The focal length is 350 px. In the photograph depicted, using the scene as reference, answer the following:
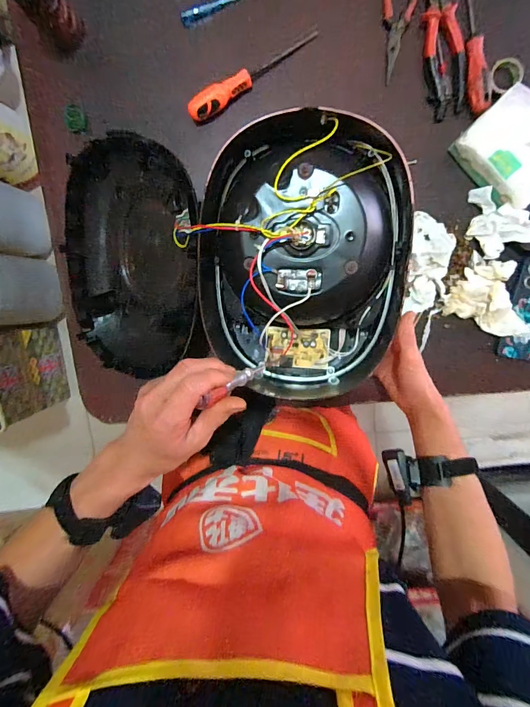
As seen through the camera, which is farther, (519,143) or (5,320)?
(5,320)

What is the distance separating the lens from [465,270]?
568mm

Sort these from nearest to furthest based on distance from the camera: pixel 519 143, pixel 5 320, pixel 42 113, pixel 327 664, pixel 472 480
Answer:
1. pixel 327 664
2. pixel 472 480
3. pixel 519 143
4. pixel 42 113
5. pixel 5 320

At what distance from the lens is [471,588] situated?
14.73 inches

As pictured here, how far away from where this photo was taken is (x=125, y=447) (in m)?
0.34

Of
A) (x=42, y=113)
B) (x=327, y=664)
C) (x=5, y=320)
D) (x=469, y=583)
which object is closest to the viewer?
(x=327, y=664)

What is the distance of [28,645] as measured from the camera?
12.72 inches

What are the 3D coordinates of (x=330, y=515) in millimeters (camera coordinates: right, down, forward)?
(74, 185, 402)

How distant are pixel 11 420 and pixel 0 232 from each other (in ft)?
1.97

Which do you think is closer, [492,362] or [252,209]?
[252,209]

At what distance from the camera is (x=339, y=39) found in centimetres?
55.1

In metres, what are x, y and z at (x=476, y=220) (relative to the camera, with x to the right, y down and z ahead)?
(0.331, -0.209, 0.550)

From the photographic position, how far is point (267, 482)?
39.3 centimetres

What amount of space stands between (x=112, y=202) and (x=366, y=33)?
48.3 centimetres

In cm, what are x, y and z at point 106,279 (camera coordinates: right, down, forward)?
(-27.1, -12.6, 60.0)

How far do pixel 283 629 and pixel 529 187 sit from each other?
0.62 m

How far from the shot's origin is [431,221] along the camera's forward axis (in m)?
0.56

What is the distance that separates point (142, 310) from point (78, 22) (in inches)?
17.88

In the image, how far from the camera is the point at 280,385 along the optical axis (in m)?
0.58

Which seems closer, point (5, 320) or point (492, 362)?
point (492, 362)

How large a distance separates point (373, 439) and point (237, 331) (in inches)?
39.48

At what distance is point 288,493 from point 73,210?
53.1 cm

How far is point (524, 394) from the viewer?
1.34 metres
